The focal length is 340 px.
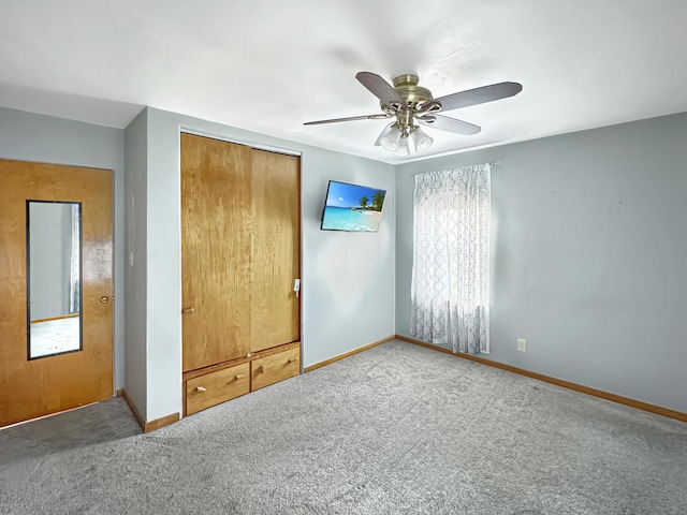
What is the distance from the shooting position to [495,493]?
1.92 m

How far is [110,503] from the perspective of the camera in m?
1.83

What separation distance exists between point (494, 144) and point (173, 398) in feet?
12.6

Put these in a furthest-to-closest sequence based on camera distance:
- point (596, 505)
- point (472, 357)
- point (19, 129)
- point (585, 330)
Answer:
point (472, 357) > point (585, 330) > point (19, 129) > point (596, 505)

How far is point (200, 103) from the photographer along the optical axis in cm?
245

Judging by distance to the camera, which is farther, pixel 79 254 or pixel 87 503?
pixel 79 254

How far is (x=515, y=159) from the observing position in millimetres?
3521

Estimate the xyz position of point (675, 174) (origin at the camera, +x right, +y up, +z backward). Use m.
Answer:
(2.61, 0.65, -2.65)

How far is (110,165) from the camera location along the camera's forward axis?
2.98 m

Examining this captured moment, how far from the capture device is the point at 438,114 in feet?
7.21

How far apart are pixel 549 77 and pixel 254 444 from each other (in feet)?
9.99

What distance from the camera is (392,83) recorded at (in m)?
2.08

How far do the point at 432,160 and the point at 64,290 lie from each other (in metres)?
4.01

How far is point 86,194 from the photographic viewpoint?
114 inches

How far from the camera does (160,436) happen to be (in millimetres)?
2455

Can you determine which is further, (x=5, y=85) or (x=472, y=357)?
(x=472, y=357)

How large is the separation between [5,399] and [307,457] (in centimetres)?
235

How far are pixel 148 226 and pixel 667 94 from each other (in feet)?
12.4

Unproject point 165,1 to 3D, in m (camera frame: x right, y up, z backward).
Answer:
(-0.73, 1.05, -1.38)

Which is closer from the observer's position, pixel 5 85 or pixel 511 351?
pixel 5 85

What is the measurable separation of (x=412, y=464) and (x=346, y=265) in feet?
7.42

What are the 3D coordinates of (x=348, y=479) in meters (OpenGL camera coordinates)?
(0.03, -1.33, -2.03)

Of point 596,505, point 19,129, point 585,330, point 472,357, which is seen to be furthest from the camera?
point 472,357
